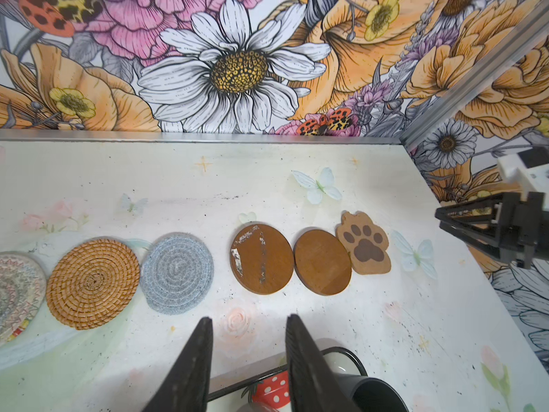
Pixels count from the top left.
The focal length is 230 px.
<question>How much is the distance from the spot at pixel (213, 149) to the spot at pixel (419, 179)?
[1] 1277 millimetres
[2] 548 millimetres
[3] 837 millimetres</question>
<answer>2</answer>
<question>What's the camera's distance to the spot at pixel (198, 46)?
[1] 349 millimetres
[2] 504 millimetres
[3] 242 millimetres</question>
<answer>1</answer>
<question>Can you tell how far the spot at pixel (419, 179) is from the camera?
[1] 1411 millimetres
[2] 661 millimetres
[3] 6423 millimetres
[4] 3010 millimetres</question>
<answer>2</answer>
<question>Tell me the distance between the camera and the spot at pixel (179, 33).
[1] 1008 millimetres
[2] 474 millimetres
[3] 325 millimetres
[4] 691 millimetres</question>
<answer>3</answer>
